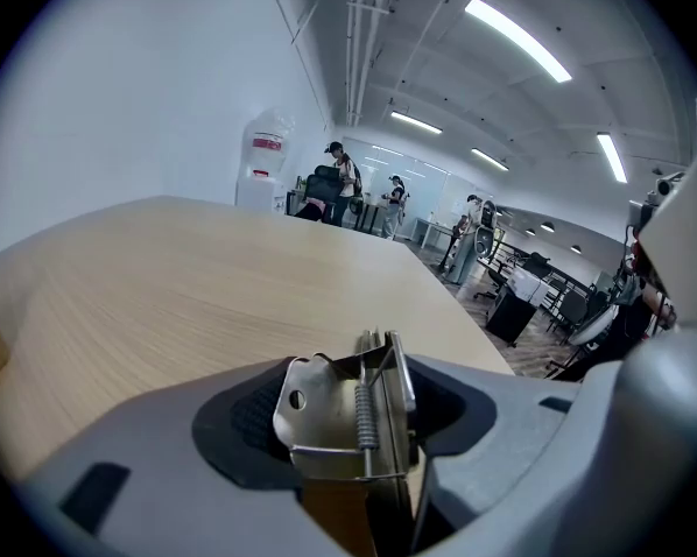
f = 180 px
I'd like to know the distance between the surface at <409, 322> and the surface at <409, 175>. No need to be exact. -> approx. 546 centimeters
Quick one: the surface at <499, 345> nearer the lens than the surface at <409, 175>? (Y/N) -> Y
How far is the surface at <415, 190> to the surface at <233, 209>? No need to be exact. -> approx. 526 centimeters
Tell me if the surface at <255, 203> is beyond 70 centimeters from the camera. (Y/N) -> Y
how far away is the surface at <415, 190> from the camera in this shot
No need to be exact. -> approx. 460 centimeters
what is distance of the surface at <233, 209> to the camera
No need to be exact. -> approx. 50 centimeters
